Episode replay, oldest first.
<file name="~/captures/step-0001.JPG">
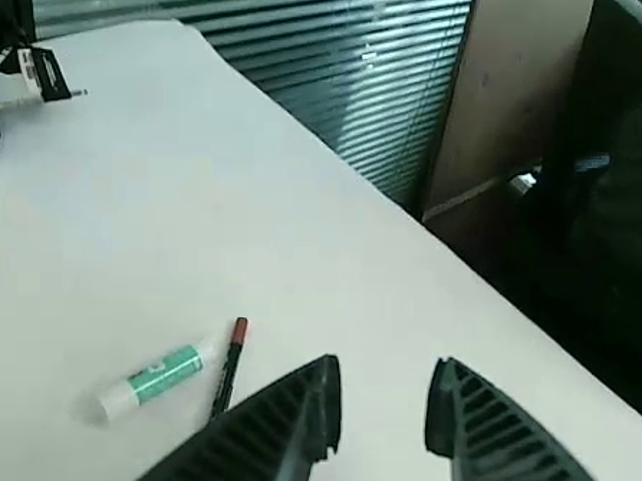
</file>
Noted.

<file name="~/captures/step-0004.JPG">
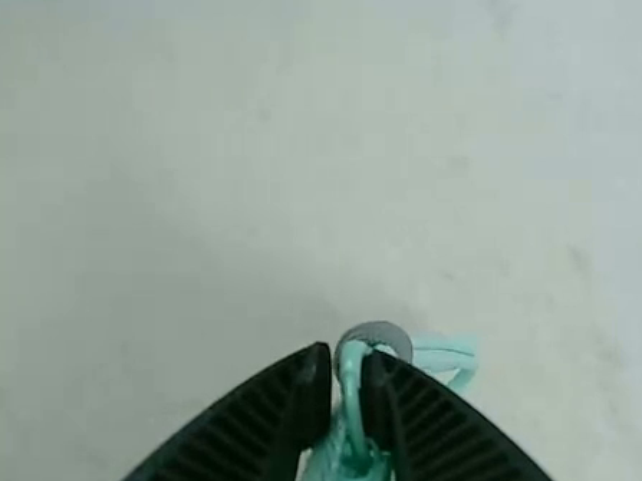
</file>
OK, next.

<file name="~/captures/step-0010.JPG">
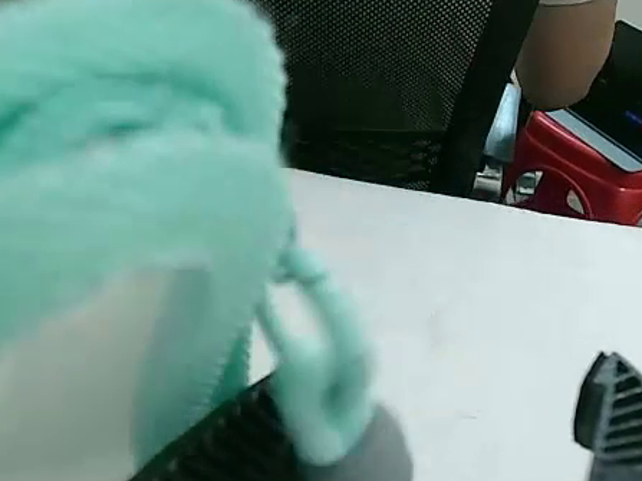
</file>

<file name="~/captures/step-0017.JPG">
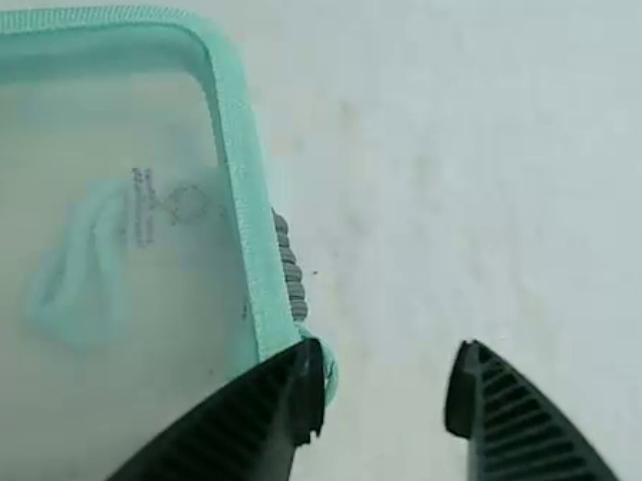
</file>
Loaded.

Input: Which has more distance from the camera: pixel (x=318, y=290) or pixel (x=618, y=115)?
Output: pixel (x=618, y=115)
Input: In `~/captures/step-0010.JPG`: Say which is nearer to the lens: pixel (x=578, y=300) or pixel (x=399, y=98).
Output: pixel (x=578, y=300)
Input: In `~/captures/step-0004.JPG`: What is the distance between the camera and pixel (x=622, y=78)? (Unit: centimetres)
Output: 27.3
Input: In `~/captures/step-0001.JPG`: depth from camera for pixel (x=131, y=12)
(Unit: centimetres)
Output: 72.9
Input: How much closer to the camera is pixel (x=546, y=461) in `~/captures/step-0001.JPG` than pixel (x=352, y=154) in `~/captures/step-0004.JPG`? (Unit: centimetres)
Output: 20.4
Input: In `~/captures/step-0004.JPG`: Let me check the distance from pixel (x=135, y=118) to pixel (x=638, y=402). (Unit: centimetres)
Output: 26.6
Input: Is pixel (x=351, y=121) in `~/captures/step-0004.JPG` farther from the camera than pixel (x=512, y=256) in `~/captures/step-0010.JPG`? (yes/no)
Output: No.
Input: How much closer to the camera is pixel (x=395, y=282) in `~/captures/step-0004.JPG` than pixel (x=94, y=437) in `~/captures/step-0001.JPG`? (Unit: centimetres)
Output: 9.6
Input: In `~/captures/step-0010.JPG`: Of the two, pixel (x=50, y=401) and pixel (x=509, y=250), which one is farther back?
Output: pixel (x=509, y=250)
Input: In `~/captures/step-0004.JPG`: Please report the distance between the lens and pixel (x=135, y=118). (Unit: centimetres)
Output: 33.1
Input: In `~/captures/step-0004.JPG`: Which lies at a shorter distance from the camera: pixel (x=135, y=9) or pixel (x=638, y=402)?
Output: pixel (x=638, y=402)
